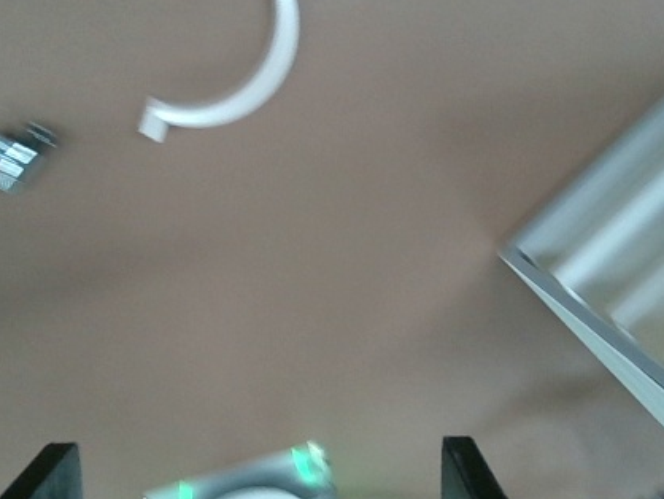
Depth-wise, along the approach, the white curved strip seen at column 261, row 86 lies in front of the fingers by 14 in.
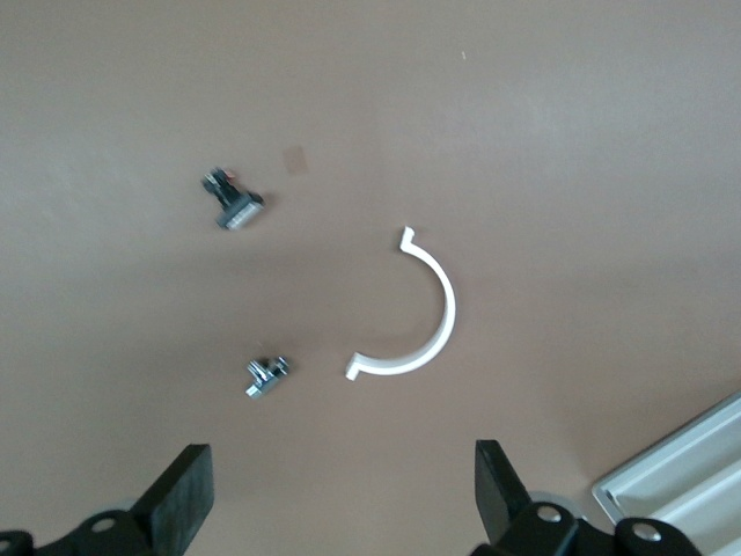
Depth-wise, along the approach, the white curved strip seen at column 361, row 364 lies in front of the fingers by 15 in.
